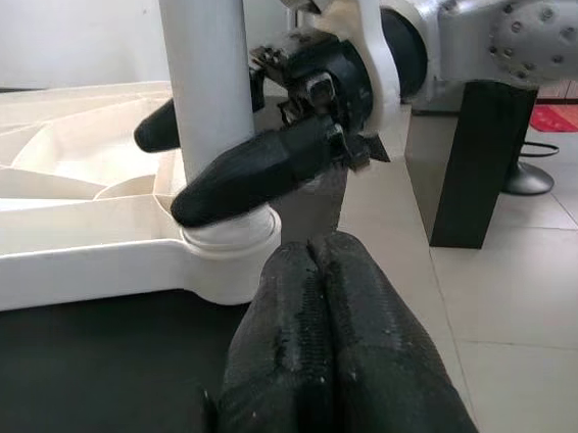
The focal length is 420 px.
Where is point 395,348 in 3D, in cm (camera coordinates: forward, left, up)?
(6.0, -1.5, -1.9)

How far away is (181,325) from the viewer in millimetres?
247

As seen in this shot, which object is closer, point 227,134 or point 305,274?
point 305,274

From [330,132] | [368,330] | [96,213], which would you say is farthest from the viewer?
[96,213]

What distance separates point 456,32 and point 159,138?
165mm

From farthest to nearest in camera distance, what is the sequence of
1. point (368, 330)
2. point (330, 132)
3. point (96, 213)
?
1. point (96, 213)
2. point (330, 132)
3. point (368, 330)

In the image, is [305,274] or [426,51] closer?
[305,274]

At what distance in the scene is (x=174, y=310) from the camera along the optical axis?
0.256 m

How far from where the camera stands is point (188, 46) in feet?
0.590

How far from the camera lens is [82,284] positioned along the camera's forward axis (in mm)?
245

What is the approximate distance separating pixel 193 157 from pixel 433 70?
12.9cm

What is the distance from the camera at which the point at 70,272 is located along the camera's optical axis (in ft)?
0.787

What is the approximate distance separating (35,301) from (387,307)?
0.819 ft

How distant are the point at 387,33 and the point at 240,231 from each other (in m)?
0.124

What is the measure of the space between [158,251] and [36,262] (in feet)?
0.224

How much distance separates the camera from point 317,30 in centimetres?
19.7

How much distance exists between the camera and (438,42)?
0.205m

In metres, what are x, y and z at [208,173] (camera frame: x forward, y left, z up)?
(0.182, 0.035, 0.019)

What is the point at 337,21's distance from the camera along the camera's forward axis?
186 millimetres

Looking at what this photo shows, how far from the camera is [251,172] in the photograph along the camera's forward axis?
176 millimetres

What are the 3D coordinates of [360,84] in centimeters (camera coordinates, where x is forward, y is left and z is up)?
(19.0, -3.3, 6.0)

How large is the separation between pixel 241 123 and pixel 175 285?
0.119 m
